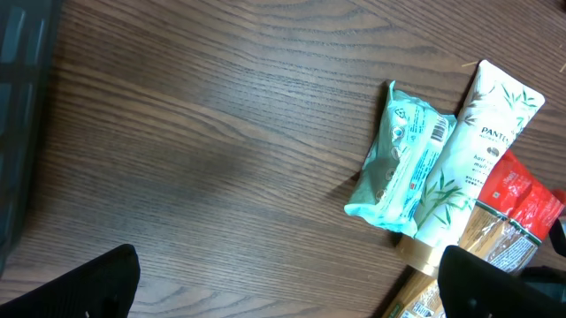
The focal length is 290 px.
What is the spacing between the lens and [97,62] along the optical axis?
0.677ft

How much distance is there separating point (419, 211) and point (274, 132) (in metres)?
0.156

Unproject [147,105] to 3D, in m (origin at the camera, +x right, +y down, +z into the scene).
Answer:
(-0.106, -0.042, 0.220)

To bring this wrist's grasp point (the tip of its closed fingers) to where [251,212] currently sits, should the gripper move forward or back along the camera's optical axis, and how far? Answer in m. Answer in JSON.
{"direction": "forward", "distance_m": 0.164}

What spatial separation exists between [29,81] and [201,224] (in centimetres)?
15.4

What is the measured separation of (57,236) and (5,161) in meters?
0.081

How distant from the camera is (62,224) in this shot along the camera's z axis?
225 mm

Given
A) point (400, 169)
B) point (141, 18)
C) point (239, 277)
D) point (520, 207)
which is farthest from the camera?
point (520, 207)

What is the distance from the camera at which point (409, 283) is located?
319 mm

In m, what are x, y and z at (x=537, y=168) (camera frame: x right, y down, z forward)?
(0.294, 0.010, 0.330)

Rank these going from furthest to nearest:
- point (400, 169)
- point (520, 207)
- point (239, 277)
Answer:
1. point (520, 207)
2. point (239, 277)
3. point (400, 169)

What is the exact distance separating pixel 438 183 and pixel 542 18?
0.201 m

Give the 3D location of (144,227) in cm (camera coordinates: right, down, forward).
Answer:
(-11.8, 5.7, 24.1)

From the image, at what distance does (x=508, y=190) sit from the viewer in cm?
29.4

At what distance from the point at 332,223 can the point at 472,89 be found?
7.53 inches

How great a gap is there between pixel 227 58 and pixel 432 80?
0.192m

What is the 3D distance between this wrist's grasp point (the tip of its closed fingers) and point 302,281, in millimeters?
214

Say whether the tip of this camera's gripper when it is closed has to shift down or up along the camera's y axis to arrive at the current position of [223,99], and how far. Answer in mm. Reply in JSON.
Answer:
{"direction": "up", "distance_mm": 83}

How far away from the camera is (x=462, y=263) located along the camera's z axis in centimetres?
8.1

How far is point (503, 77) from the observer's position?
0.281 meters

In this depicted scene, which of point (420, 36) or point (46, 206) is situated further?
point (420, 36)

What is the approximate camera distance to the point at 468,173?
0.266 meters

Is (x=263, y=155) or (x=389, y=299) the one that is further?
(x=389, y=299)

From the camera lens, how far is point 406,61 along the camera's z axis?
262mm

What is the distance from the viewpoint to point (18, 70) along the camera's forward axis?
0.506 feet

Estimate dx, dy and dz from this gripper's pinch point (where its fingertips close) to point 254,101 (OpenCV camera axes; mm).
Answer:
(-24, -82, 143)

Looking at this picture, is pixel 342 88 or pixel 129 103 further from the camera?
pixel 342 88
